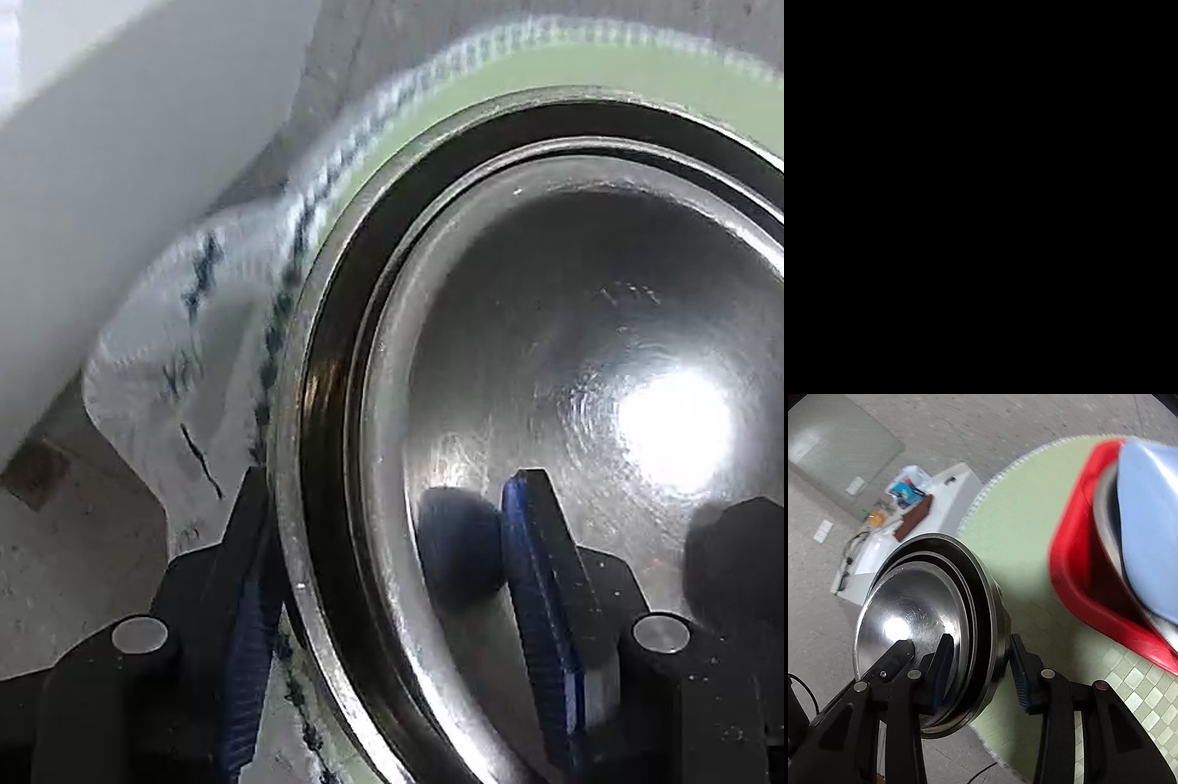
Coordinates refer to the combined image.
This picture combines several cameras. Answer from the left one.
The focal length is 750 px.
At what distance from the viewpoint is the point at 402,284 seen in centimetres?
12.4

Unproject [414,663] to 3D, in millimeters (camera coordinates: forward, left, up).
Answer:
(100, -3, -38)

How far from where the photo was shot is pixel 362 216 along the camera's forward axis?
0.126m

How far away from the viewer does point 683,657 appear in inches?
2.88

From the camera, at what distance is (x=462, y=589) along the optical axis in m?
0.126

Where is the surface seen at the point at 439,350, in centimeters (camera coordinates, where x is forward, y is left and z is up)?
(13.2, -0.8, 0.7)

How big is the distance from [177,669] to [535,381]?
92 millimetres

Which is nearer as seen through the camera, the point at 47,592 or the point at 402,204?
the point at 402,204

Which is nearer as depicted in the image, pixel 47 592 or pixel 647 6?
pixel 647 6

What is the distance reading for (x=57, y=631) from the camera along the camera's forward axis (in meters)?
0.916

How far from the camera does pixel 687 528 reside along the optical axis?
0.492 ft

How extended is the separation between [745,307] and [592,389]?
48mm

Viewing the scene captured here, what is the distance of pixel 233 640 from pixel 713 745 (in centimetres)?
5.2

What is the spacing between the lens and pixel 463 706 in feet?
0.326

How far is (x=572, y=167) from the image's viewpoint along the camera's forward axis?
14.5 centimetres

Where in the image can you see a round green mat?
(634, 62)

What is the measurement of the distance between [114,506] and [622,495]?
0.969m

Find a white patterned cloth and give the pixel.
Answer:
(174,352)
